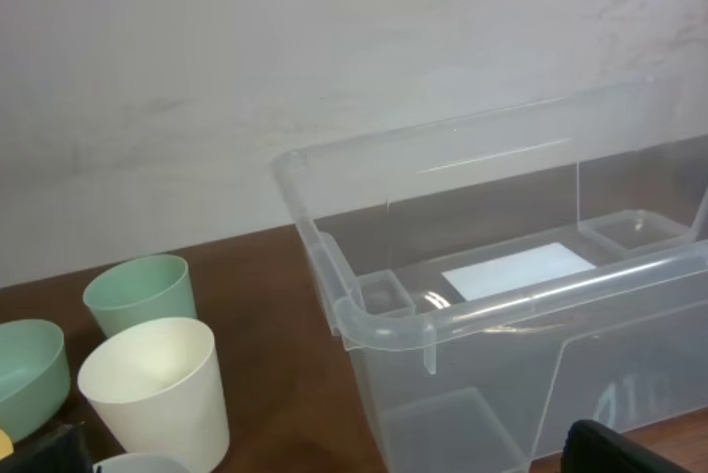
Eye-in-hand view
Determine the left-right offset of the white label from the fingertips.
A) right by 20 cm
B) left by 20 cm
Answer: A
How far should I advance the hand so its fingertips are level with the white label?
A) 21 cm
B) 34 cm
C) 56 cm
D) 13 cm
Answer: B
